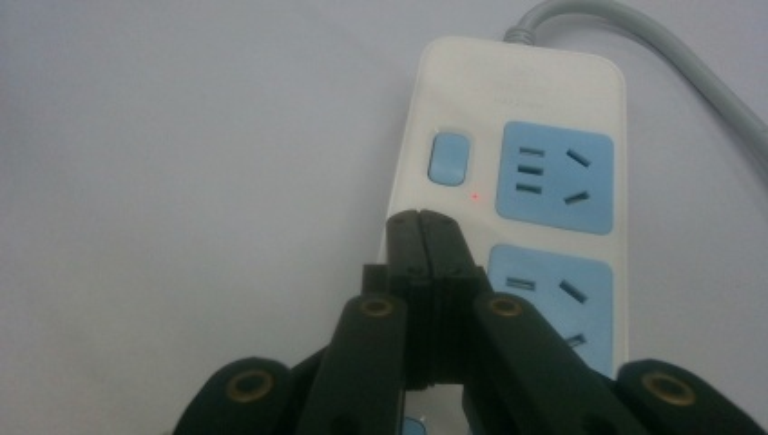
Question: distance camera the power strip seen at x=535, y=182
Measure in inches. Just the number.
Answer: 4.7

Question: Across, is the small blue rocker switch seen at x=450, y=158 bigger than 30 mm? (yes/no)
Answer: no

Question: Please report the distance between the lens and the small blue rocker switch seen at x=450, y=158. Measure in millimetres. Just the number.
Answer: 124

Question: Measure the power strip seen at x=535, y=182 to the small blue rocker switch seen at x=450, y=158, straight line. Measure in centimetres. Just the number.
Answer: 2.7

